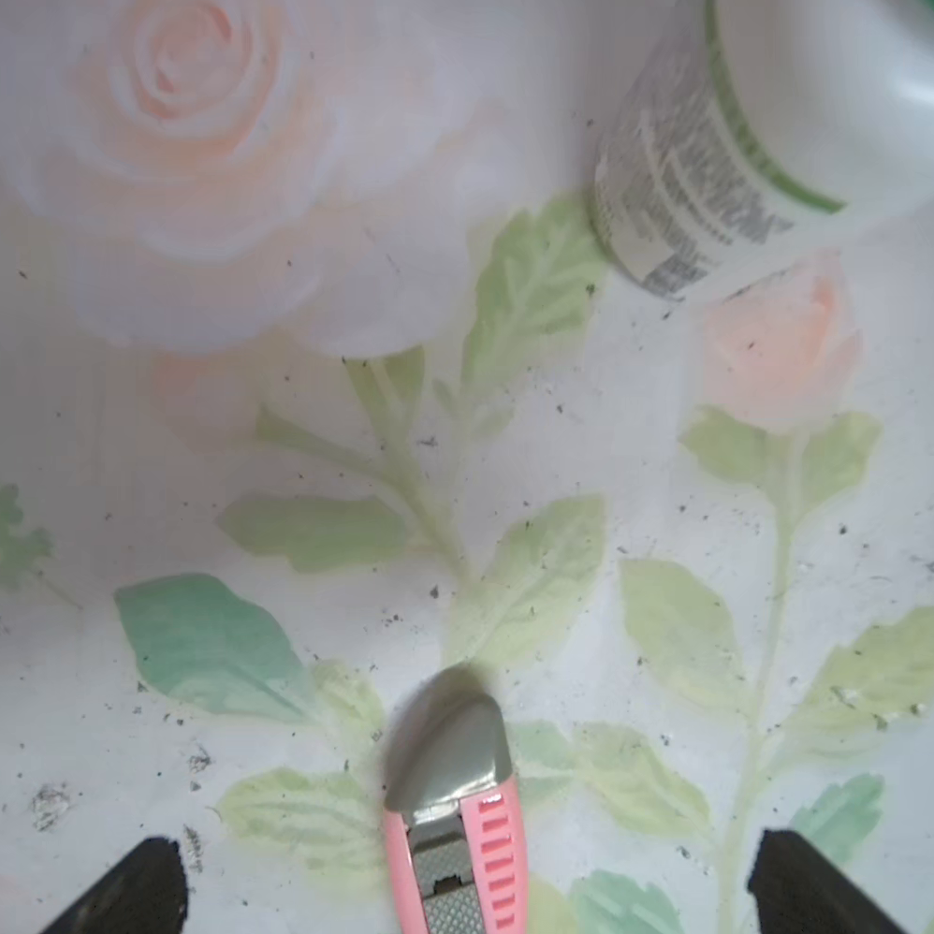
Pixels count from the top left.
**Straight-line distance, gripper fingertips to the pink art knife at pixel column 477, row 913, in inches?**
Roughly 2.8 inches.

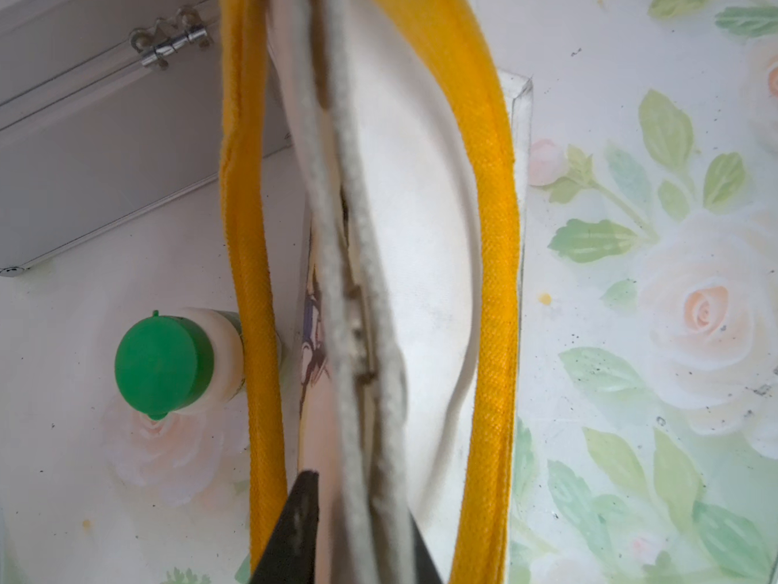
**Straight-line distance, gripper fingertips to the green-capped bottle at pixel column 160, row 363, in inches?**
Roughly 4.4 inches.

